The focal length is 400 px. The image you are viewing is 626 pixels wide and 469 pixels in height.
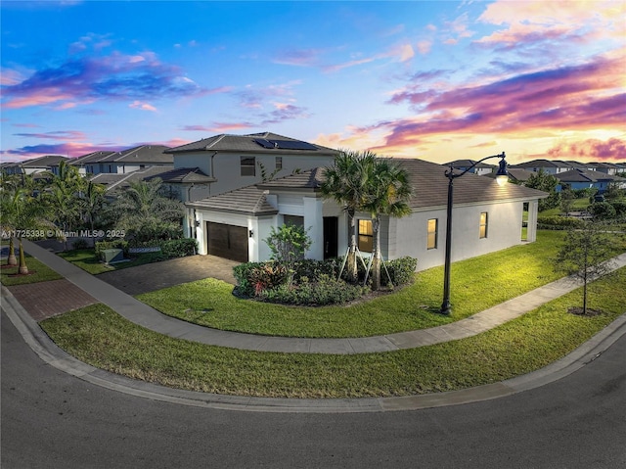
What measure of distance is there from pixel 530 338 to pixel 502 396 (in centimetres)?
383

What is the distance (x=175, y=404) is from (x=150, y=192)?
21.4 m

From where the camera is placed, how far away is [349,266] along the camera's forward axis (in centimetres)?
1725

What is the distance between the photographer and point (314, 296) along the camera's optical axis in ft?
49.1

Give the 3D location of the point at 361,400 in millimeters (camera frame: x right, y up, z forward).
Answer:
(1031, -3540, 8445)

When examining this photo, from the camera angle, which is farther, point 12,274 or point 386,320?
point 12,274

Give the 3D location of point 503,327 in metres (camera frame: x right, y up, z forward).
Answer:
(6.00, -2.93, 12.51)

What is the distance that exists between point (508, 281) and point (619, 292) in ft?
13.6

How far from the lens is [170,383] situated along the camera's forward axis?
30.3ft

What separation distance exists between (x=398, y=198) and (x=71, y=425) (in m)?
12.9

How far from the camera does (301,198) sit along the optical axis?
66.5 feet

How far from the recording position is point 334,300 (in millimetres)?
14922

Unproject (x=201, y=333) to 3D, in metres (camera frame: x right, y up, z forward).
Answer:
(-3.47, -3.06, 12.28)

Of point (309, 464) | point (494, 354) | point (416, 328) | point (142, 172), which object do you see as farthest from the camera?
point (142, 172)

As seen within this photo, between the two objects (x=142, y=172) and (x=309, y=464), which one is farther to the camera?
(x=142, y=172)

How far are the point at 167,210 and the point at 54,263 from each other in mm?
7496

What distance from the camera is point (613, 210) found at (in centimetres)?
3841

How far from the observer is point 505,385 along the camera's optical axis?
9047 millimetres

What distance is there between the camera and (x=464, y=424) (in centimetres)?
761

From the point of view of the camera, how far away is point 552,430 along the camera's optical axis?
740cm

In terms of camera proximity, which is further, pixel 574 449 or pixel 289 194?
pixel 289 194

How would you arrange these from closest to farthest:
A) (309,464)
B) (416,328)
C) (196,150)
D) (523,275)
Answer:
(309,464), (416,328), (523,275), (196,150)

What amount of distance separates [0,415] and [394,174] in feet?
44.8
